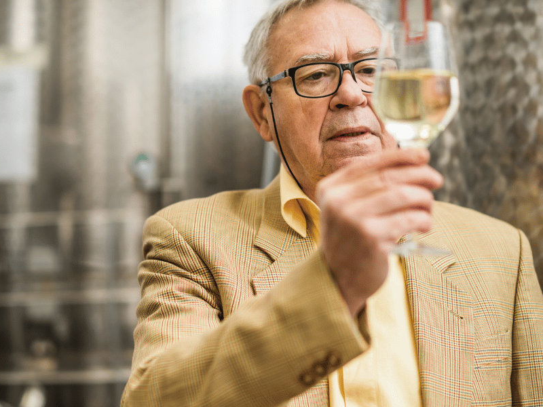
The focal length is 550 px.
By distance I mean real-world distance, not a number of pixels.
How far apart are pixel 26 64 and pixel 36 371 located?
1.25 m

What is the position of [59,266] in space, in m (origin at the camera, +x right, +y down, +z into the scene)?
(-0.85, 0.26, 2.20)

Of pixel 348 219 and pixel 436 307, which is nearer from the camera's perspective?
pixel 348 219

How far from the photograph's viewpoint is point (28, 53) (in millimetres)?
2243

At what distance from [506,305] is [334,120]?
0.51 meters

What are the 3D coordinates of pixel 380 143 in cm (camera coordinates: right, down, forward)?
(21, -11, 106)

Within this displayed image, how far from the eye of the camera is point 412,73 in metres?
0.62

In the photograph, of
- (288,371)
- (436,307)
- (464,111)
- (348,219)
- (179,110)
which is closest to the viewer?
(348,219)

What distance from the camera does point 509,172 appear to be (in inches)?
49.5

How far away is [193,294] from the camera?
105 cm

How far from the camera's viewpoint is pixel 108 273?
2.18m

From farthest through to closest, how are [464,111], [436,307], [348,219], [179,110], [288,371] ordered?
[179,110] → [464,111] → [436,307] → [288,371] → [348,219]

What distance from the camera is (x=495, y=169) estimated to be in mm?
1283

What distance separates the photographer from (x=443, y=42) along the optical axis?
0.63m

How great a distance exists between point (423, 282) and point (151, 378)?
0.56 m

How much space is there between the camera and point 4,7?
2285 mm

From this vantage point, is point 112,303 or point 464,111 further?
point 112,303

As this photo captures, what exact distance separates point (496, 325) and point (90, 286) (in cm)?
158

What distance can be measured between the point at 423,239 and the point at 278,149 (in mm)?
372

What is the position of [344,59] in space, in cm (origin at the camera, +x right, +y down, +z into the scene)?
(15, -29, 111)

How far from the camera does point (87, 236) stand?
2.19m

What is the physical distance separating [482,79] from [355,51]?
14.6 inches

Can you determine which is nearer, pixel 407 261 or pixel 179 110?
pixel 407 261
